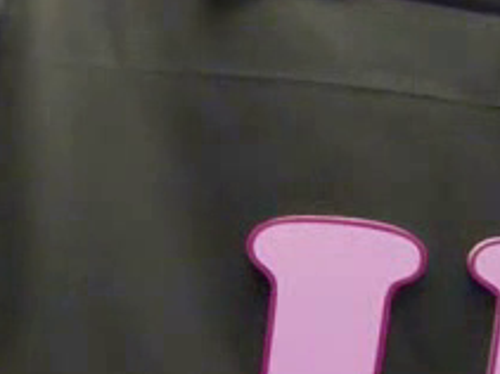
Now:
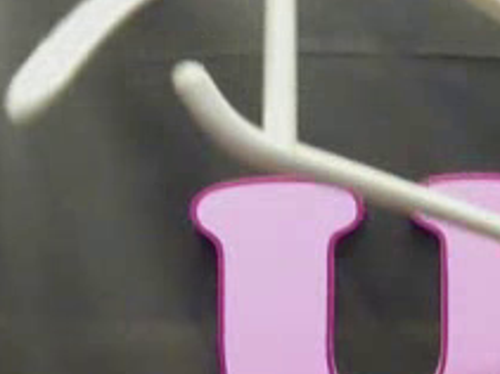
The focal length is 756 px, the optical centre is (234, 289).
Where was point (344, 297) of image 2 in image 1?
[394, 346]
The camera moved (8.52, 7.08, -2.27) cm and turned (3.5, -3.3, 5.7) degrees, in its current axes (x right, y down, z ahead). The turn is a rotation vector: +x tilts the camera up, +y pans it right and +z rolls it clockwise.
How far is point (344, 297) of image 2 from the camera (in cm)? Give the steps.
Match in image 1: (394, 346)
Lens distortion: too large to triangulate
Estimated depth ≈ 65.4 cm
